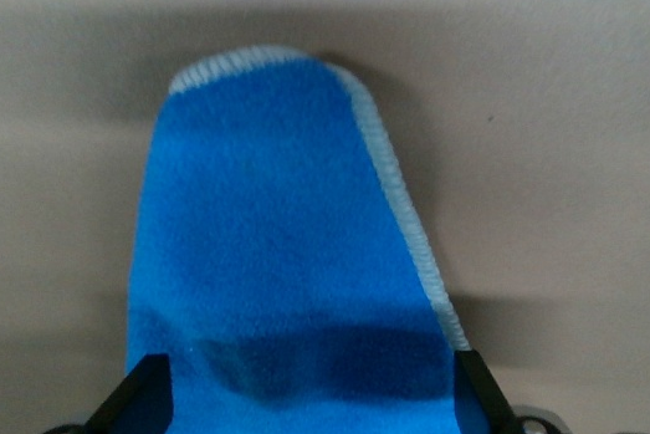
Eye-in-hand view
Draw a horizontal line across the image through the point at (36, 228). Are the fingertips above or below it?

below

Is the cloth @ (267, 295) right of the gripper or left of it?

left

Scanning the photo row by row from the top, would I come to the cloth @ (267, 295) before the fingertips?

yes

